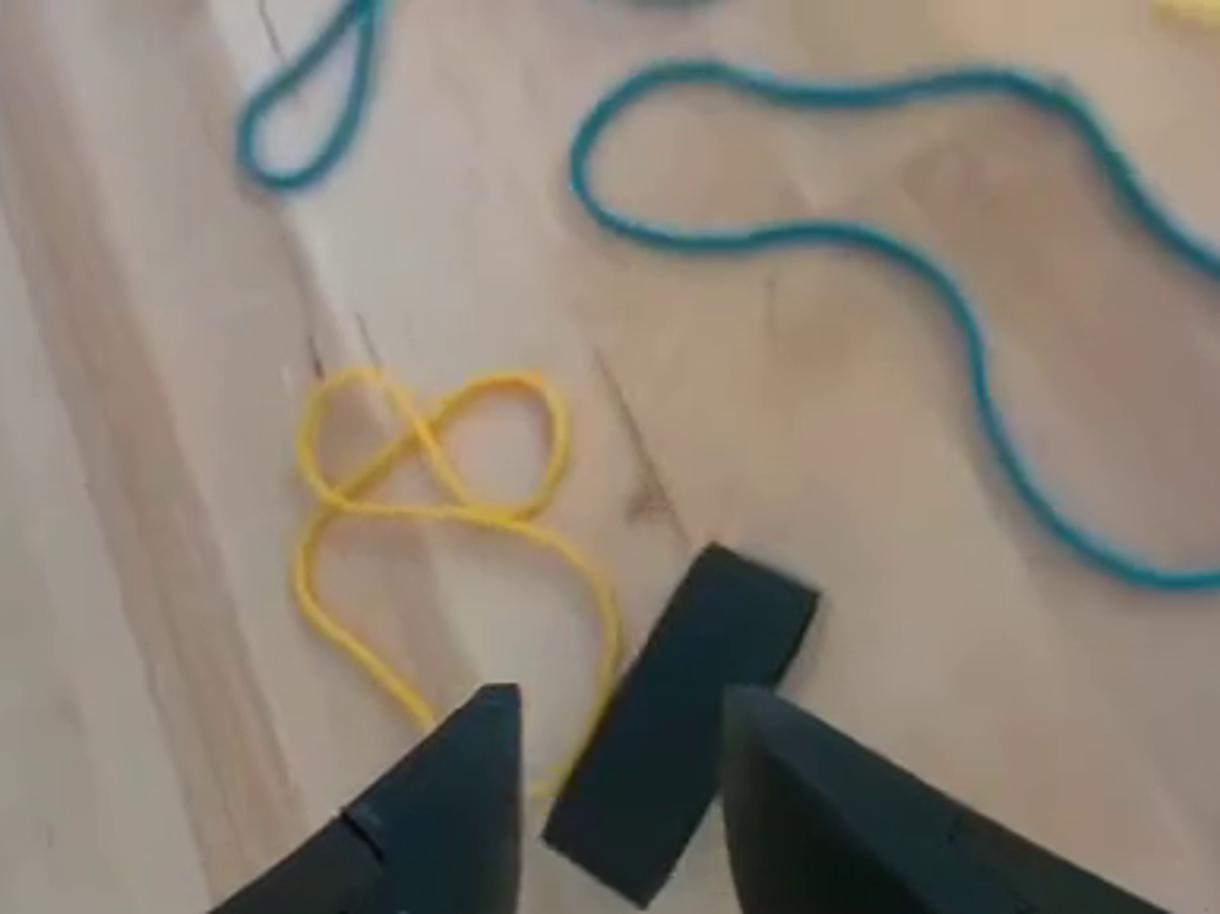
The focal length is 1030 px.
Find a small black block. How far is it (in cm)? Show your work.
Position in the image: (677, 719)
Endpoints: (591, 872), (765, 567)
Size in pixels = sqrt((765 - 591)^2 + (872 - 567)^2) = 351 px
Physical size ≈ 5.4 cm
Distance = focal length * physical size / size in pixels = 1030 * 5.4 / 351 = 15.8 cm
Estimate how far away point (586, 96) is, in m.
0.198
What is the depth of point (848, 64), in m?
0.178
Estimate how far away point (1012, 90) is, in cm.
16.6
